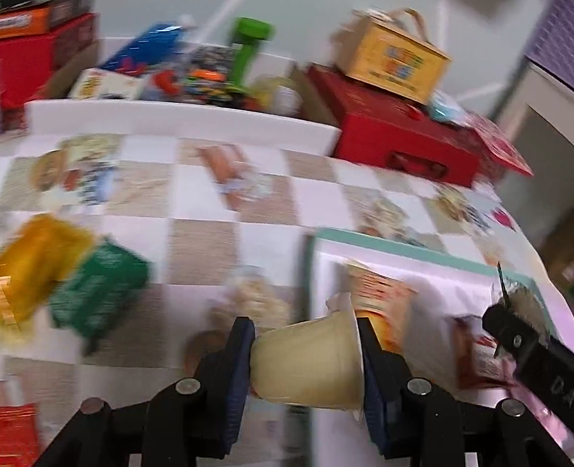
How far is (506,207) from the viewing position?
115.5cm

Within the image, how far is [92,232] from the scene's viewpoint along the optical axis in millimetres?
235

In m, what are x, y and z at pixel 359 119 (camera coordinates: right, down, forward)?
(0.109, -0.174, 0.463)

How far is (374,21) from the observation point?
0.478 m

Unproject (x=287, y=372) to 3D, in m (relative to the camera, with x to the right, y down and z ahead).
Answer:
(0.000, 0.045, 0.099)

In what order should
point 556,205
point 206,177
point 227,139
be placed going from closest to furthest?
point 206,177 < point 227,139 < point 556,205

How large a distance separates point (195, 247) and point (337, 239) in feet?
0.401

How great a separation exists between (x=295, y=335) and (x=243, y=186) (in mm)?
233

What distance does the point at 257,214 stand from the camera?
304 millimetres

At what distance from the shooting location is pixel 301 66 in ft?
2.064

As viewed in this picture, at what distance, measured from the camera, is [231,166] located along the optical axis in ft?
1.083

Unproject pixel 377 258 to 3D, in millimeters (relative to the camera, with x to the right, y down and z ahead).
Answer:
(85, 24, 296)

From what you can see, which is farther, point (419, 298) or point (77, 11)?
point (77, 11)

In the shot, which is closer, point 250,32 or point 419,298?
point 419,298

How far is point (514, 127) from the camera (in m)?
0.690

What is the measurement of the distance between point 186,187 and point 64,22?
0.418 metres

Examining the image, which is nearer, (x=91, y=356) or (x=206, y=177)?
(x=91, y=356)

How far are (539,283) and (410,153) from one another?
1.006 feet

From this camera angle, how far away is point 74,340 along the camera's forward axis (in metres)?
0.174

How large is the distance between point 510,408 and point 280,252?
0.776ft

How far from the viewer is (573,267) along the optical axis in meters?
1.205

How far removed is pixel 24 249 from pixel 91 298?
0.199 ft

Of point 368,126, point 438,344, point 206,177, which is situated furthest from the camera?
point 368,126
